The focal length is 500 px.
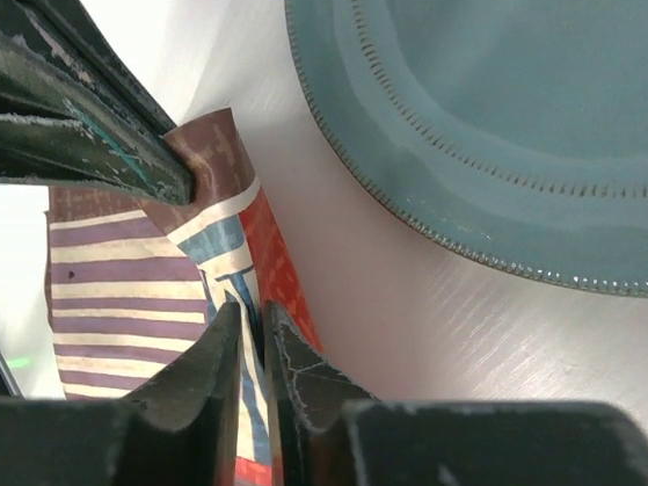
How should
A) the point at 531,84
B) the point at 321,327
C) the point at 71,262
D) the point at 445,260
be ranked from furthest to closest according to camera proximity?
the point at 71,262, the point at 321,327, the point at 445,260, the point at 531,84

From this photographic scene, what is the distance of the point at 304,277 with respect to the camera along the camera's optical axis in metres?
0.23

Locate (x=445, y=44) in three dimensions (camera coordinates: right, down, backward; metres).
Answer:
(0.041, -0.068, -0.180)

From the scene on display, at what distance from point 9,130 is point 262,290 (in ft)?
0.29

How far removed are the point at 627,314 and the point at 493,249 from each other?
0.04m

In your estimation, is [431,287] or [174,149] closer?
[174,149]

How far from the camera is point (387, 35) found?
188 mm

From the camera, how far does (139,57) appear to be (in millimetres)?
283

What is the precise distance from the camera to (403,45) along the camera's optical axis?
7.33 inches

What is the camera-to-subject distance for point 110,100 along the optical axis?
0.406 feet

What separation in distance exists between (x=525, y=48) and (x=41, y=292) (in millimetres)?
389

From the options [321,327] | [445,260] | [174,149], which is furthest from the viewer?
[321,327]

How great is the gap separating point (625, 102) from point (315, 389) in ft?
0.41

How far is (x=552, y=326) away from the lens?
0.18 metres

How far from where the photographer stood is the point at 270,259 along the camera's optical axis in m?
0.16

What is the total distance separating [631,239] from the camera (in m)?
0.15

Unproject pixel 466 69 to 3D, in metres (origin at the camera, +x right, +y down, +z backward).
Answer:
(0.047, -0.058, -0.176)

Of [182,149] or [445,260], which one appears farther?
[445,260]

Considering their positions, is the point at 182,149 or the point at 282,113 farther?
the point at 282,113

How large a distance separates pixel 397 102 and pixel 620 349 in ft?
0.35

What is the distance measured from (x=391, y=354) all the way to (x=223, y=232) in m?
0.10

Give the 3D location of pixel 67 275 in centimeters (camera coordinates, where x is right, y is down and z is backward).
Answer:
(-18.9, 2.4, -34.6)

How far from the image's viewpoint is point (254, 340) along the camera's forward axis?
0.14 metres
